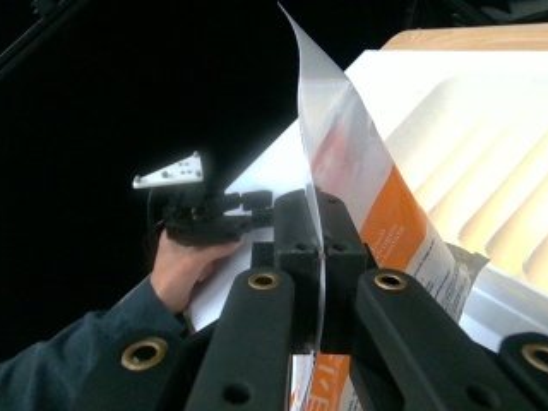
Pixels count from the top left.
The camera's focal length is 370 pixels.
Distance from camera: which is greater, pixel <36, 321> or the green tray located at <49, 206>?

No green tray in view.

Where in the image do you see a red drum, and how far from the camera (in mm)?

No red drum in view.

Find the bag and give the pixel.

<384, 214>

